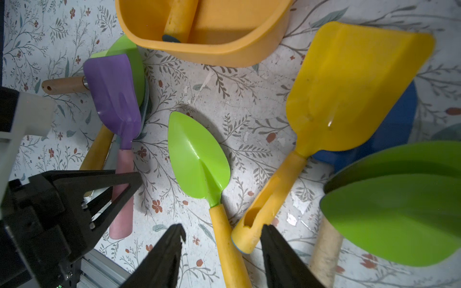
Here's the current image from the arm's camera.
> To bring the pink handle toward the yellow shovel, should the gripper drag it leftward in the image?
no
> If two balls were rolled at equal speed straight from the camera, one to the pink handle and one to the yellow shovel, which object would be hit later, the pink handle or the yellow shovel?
the pink handle
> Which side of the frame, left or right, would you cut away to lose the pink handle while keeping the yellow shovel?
left
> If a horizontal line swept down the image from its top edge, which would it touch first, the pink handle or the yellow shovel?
the yellow shovel
